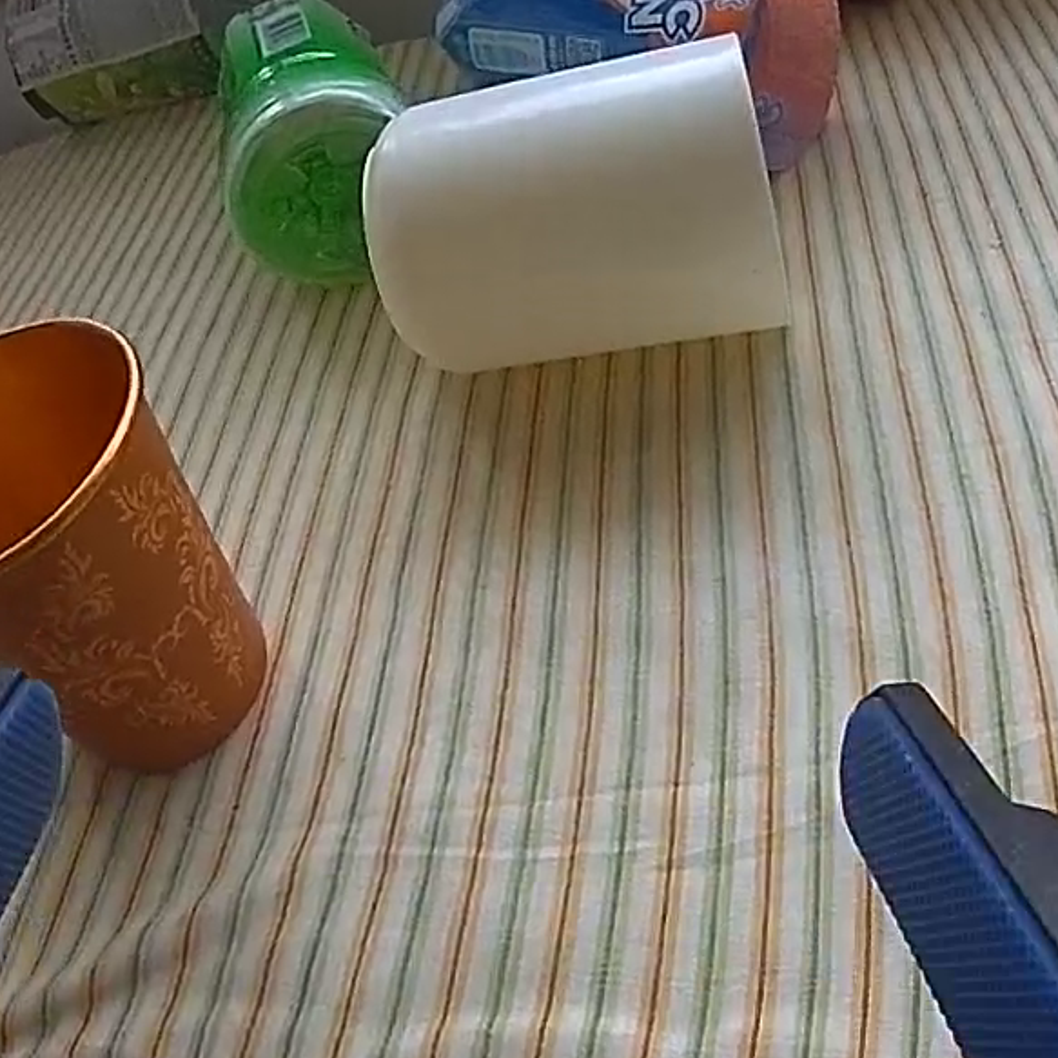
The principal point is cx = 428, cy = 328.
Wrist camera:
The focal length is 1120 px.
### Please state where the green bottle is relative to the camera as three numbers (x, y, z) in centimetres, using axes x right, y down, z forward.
(-4.0, -8.1, 31.6)

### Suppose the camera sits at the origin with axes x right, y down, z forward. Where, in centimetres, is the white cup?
(3.1, -3.5, 25.0)

